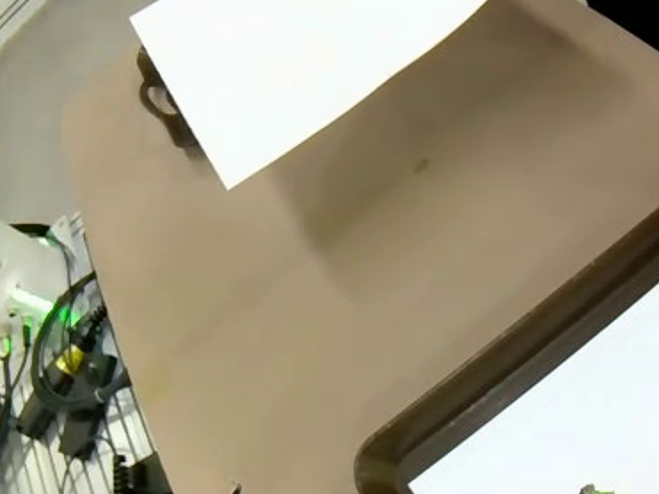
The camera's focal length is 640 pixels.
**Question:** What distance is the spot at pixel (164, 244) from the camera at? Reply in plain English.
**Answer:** The depth of the spot at pixel (164, 244) is 70.0 cm.

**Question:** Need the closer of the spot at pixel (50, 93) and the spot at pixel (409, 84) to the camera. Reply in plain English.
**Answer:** Between the spot at pixel (409, 84) and the spot at pixel (50, 93), the nearer to the camera turns out to be the spot at pixel (409, 84).

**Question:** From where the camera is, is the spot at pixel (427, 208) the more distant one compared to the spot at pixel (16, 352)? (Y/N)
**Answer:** N

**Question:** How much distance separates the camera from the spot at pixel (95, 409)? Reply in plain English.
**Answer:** Along the camera's viewing axis, the spot at pixel (95, 409) is 81.9 cm out.

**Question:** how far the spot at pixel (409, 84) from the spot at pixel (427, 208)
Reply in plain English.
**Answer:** The actual distance between the spot at pixel (409, 84) and the spot at pixel (427, 208) is close to 15.7 cm.

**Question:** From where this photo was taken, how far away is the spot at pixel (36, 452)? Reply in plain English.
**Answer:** From where the picture was taken, the spot at pixel (36, 452) is about 86.2 cm away.

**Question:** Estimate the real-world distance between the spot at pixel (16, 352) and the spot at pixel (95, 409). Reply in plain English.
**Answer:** The spot at pixel (95, 409) lies at a distance from the spot at pixel (16, 352) of about 20.3 cm.

